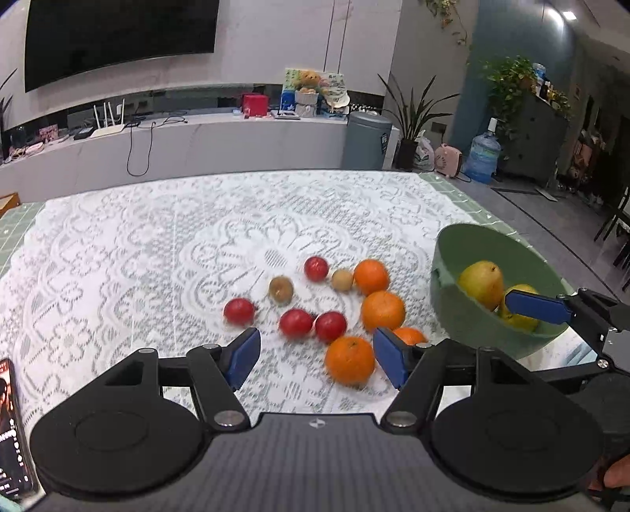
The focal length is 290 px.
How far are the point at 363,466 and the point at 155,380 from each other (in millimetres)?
60

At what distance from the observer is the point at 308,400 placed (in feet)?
0.758

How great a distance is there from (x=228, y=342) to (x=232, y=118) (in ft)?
4.917

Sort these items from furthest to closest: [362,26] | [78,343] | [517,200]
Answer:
[517,200], [362,26], [78,343]

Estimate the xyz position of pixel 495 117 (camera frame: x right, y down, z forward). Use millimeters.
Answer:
(1637, -1321, 2076)

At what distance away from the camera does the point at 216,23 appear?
111.6 cm

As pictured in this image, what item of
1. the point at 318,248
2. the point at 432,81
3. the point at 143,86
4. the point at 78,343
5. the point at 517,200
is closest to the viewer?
the point at 78,343

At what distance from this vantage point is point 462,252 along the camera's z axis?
1.188 ft

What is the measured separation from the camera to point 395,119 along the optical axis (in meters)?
1.891

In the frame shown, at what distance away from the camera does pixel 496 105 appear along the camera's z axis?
2022 millimetres

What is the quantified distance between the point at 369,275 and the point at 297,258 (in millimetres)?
103

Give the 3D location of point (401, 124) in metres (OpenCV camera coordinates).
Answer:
(0.612, -0.987, 1.876)

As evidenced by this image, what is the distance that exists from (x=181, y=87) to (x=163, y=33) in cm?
37.5

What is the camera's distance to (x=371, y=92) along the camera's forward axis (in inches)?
70.42

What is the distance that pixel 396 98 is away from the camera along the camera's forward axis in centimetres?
180.4

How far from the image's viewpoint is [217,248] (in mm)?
376

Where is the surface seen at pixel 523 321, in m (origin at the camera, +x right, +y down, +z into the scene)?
(0.227, 0.065, 0.259)

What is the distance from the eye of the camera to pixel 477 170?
84.84 inches

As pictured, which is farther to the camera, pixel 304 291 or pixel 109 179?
pixel 109 179

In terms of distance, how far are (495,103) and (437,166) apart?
97.2 cm

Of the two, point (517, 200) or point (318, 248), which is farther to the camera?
point (517, 200)

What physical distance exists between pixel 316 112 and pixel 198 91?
2.472ft

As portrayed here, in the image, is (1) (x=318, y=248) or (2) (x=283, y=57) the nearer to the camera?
(1) (x=318, y=248)
